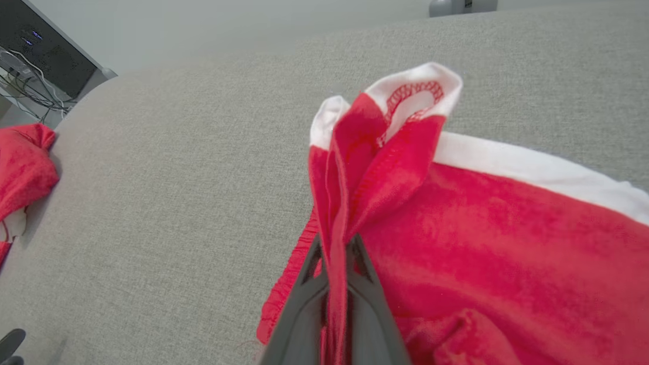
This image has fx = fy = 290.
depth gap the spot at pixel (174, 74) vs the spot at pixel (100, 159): 0.056m
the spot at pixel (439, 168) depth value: 0.166m
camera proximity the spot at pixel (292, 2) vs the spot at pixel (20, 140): the spot at pixel (20, 140)
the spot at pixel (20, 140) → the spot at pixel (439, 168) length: 0.441m
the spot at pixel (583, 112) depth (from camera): 0.173m
